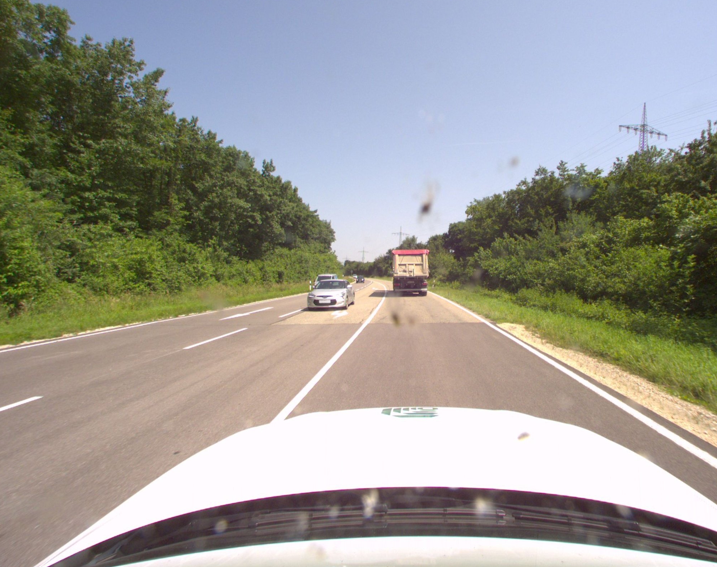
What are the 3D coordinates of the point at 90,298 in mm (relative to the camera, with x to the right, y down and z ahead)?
(-11858, 629, 17548)

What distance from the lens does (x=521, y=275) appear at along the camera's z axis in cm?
2191

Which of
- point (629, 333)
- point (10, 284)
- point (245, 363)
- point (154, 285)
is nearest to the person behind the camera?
point (245, 363)

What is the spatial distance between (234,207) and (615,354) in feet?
127

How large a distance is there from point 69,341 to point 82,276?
1165 centimetres

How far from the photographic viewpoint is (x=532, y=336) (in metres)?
8.43

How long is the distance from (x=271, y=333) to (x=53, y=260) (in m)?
12.0

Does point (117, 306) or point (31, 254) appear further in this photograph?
point (117, 306)

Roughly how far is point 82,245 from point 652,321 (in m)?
23.9

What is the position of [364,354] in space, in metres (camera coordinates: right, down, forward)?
(0.17, 1.37, 6.90)

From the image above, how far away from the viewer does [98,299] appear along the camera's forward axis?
701 inches

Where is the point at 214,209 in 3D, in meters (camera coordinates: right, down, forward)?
(-15.13, -7.95, 40.06)

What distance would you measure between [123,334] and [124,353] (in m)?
3.08

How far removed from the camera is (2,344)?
982cm

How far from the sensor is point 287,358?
6907 mm

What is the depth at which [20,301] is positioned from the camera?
1329 centimetres

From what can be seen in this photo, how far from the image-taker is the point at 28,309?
14064mm

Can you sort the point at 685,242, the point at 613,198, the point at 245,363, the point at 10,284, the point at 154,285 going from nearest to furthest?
the point at 245,363 → the point at 685,242 → the point at 10,284 → the point at 154,285 → the point at 613,198

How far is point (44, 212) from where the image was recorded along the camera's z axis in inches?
622

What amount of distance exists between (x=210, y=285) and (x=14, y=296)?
1158 cm

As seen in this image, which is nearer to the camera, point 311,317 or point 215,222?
point 311,317

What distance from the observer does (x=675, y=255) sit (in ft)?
36.1

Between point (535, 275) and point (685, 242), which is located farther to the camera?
point (535, 275)
